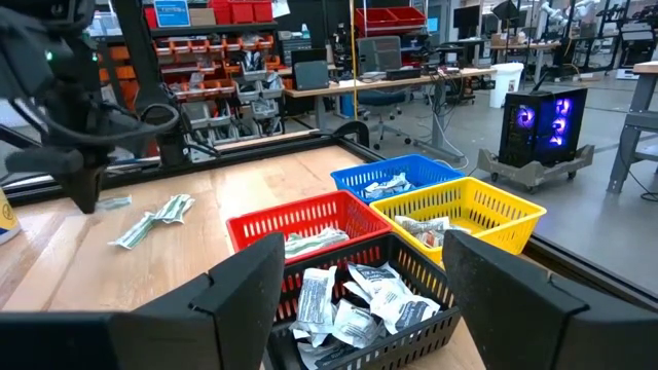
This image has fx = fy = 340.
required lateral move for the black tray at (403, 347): Right
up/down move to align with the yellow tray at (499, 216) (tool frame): Down: 11.2 centimeters
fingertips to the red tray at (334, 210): 31.4 centimeters
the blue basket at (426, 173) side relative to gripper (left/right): Right
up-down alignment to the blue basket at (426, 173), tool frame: Down: 10.0 centimeters
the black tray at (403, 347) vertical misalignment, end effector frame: Down: 13.7 centimeters
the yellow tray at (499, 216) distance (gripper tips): 33.6 centimeters
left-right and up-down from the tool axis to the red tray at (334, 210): Left: 0.5 centimeters, down: 11.9 centimeters
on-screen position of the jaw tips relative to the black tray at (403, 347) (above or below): Above
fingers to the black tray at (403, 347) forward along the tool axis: 8.9 centimeters
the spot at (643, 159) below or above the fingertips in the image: Above
